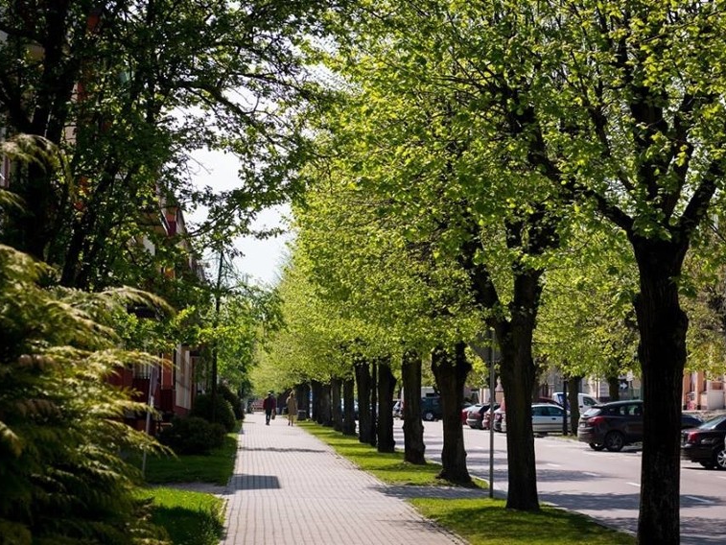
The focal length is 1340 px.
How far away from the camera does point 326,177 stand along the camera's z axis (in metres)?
22.1

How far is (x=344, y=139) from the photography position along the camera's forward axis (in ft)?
48.7

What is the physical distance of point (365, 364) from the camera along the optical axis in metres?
49.4

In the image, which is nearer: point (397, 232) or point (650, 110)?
point (650, 110)

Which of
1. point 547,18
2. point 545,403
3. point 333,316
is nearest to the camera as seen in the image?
point 547,18

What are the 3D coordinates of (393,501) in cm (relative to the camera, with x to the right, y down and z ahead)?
(49, 368, 2151)

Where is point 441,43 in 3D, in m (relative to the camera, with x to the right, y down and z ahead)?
(0.82, -2.38, 13.90)

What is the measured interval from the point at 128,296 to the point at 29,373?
1.00 m

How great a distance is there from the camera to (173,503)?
59.5 ft

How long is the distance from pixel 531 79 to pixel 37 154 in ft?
21.3

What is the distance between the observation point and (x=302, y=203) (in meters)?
14.0

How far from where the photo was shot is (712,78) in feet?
38.2

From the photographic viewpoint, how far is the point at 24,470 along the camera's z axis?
5.21m

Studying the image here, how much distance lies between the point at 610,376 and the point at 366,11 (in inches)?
1675

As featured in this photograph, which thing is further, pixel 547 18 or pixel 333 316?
pixel 333 316

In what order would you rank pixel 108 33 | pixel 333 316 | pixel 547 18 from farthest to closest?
pixel 333 316, pixel 547 18, pixel 108 33

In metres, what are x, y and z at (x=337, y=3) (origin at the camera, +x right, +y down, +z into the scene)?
(-0.26, -2.68, 13.31)

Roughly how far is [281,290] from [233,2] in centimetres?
4180

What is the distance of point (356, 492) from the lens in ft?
77.3

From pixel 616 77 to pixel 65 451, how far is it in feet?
27.1

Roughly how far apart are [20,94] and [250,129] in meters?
2.53

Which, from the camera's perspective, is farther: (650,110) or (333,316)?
(333,316)

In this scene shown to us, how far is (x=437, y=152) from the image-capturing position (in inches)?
581
